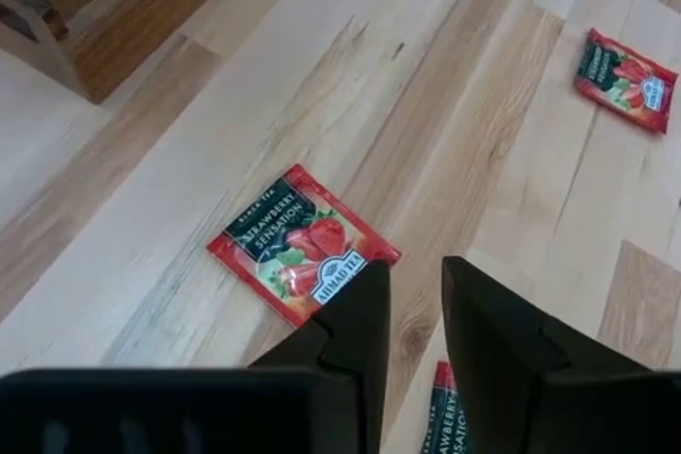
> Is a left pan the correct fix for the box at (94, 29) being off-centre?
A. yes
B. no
A
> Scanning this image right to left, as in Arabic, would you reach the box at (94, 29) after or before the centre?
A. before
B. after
B
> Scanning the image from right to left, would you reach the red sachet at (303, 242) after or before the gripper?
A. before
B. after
B
